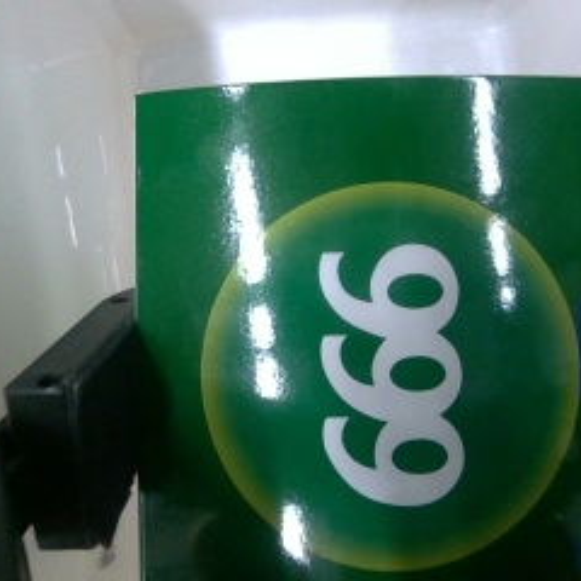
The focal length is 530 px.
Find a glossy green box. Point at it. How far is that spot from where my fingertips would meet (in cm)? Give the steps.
Where the fingertips would meet: pixel (365, 320), depth ≈ 11.2 cm
Glossy green box: pixel (386, 226), depth ≈ 7.5 cm
Ahead = object depth − fingertip depth = 7.5 − 11.2 = -3.7 cm
Right of the fingertips ≈ 0.0 cm
Down from the fingertips ≈ -1.6 cm
Distance = √(ahead² + right² + down²) = √((-3.7)² + 0.0² + (-1.6)²) = 4.0 cm
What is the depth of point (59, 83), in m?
0.197
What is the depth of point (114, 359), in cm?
7.4
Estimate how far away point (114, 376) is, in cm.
7.4
